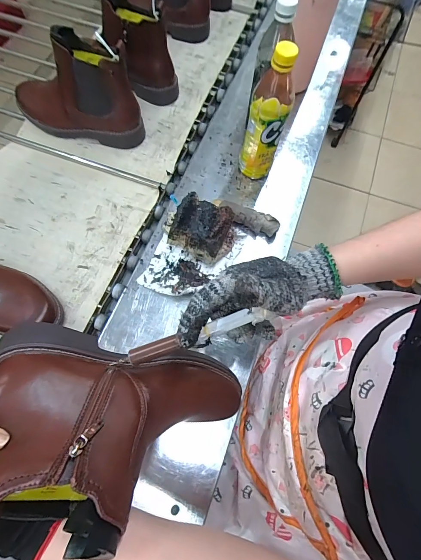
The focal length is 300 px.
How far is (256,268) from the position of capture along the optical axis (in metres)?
0.291

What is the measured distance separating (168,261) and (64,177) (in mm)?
292

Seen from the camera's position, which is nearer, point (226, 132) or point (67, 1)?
point (226, 132)

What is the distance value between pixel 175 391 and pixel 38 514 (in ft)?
0.487

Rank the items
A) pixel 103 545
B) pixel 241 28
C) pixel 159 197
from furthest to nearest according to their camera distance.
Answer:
pixel 241 28 → pixel 159 197 → pixel 103 545

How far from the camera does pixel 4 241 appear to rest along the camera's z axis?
53.3 cm

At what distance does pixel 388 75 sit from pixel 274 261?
2070mm

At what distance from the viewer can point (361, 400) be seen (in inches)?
10.55

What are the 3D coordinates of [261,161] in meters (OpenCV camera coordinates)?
(0.089, -0.206, 0.518)

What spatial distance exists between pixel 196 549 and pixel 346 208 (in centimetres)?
150.5

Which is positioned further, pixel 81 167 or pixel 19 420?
pixel 81 167

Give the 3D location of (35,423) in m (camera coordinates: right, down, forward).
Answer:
(-0.139, 0.114, 0.236)

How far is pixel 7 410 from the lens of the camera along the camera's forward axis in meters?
0.239

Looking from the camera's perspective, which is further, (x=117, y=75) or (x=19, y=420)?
(x=117, y=75)

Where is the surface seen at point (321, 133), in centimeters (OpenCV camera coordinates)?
(22.6, -29.8, 60.6)

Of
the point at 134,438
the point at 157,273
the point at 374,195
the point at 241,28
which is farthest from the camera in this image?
the point at 374,195

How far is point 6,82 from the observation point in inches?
26.60

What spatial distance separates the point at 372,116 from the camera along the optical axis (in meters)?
1.755

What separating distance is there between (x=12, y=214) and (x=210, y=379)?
1.573 ft

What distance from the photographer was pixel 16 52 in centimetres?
71.6

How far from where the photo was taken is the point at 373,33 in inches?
43.55

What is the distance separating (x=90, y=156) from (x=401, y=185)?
147.3 centimetres

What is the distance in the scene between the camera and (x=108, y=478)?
0.228m
